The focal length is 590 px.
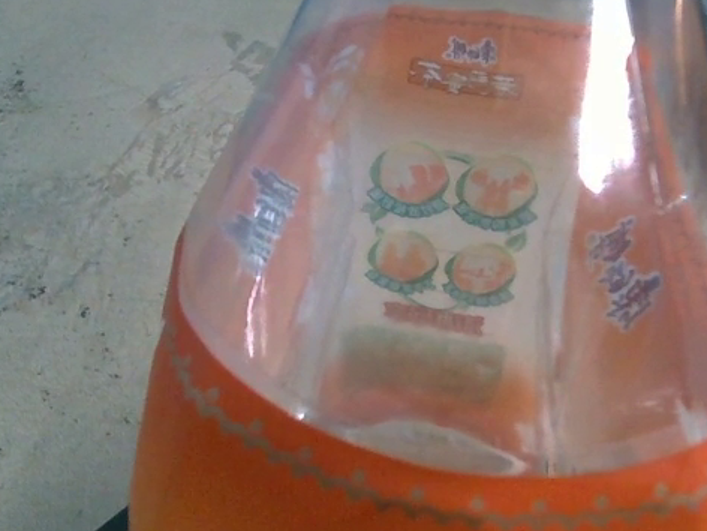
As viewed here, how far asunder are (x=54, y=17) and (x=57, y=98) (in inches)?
5.20

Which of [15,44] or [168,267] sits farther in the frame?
[15,44]

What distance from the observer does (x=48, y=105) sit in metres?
0.369

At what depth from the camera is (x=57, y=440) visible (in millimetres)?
208

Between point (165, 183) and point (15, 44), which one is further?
point (15, 44)

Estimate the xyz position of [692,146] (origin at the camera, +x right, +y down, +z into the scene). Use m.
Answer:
(0.205, -0.072, 0.336)

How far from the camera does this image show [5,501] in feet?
0.633

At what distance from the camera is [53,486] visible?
0.196 metres

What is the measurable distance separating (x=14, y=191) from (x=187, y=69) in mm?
146

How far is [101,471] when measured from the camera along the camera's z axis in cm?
19.9

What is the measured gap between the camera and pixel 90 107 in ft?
1.207

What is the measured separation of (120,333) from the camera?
0.790 feet

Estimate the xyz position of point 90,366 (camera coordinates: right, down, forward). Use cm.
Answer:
(-9.9, 3.8, 23.0)

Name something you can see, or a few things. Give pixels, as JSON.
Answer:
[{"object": "orange-labelled bottle", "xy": [445, 353]}]

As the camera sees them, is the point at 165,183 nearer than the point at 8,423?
No

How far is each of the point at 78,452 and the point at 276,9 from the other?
385 mm

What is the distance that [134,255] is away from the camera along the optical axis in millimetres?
273

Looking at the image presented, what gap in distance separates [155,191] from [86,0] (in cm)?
27.9
